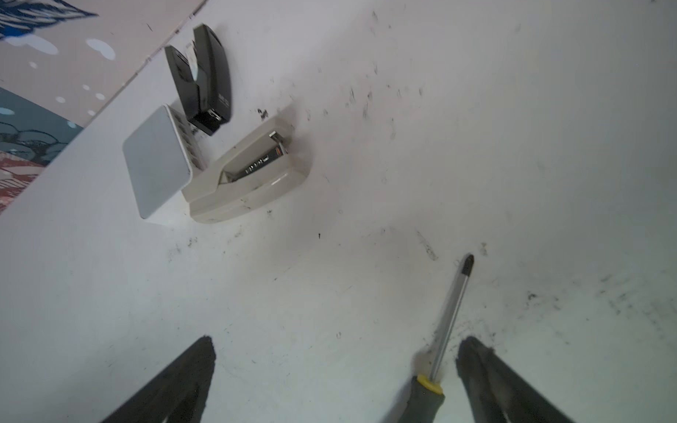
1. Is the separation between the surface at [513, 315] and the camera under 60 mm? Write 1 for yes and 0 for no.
0
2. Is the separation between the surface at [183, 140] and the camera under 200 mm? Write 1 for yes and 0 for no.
0
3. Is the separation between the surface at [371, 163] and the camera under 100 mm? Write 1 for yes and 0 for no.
0
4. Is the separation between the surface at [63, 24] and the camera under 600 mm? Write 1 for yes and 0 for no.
1
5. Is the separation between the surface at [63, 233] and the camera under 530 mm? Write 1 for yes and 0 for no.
1
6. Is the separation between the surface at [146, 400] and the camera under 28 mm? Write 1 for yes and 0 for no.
0
